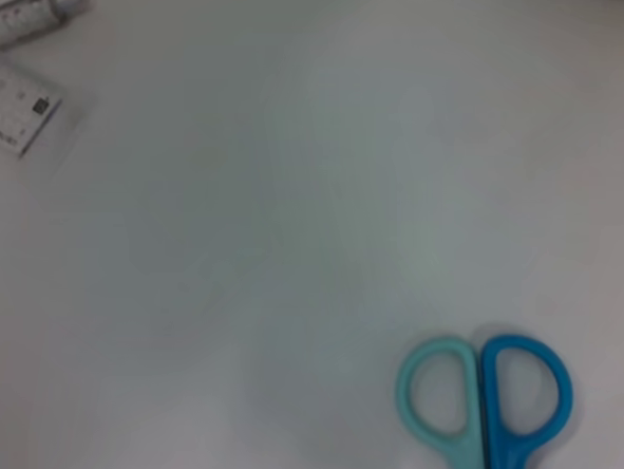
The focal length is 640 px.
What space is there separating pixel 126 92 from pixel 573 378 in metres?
0.183

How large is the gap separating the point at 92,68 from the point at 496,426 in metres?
0.189

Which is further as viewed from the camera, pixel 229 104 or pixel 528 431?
pixel 229 104

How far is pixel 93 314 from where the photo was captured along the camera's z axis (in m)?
0.227

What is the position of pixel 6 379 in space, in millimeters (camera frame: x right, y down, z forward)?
(-107, 51, 228)

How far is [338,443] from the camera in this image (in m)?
0.208

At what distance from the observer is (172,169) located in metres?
0.230

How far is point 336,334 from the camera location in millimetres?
213

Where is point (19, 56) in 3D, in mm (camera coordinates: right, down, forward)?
(-110, -67, 245)

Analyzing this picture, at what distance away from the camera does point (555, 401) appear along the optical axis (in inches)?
7.84

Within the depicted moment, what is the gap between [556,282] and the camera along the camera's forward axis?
0.671 ft

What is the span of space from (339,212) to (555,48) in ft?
0.300

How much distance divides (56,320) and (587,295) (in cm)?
17.9

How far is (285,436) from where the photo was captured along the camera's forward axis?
0.211m

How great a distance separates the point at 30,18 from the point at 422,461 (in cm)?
20.9

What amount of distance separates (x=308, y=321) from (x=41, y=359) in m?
0.095

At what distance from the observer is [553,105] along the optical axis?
21.3 cm

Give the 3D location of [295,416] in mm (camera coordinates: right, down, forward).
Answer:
(-6, 60, 211)

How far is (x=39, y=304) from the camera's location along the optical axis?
230 millimetres

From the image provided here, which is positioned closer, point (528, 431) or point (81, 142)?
point (528, 431)
